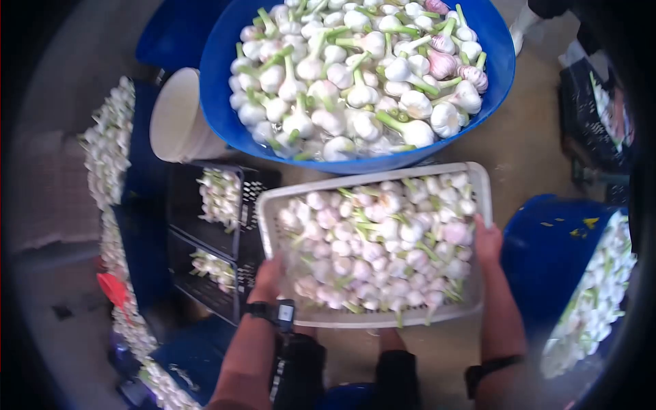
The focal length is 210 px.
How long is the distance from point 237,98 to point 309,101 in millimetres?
188

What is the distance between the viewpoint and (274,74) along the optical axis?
35.8 cm

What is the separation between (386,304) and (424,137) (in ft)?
1.295

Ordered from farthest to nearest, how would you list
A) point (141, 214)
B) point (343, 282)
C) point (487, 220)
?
1. point (141, 214)
2. point (343, 282)
3. point (487, 220)

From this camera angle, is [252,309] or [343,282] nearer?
[252,309]

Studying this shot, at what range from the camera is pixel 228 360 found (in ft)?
0.842

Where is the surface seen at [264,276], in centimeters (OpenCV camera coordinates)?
(-13.3, 15.3, 43.6)

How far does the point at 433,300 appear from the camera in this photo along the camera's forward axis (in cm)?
42.5

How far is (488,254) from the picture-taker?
0.312 m

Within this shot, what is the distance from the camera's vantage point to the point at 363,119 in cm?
32.9

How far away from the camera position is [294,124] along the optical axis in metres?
0.355

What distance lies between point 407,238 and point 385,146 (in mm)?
194

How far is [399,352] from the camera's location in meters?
0.505

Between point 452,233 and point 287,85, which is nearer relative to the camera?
point 287,85

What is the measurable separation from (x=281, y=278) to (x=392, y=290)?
0.944ft

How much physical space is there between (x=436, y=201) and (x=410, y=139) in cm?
19.8

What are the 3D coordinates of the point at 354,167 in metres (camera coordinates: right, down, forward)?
(0.052, -0.068, 0.355)

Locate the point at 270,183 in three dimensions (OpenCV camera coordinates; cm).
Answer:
(-20.6, -9.3, 78.6)

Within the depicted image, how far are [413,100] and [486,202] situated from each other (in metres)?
0.258

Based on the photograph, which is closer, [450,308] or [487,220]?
[487,220]

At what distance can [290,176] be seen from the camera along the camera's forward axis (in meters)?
0.770

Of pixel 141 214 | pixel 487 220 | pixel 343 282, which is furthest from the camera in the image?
pixel 141 214

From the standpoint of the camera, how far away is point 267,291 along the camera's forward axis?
398 mm
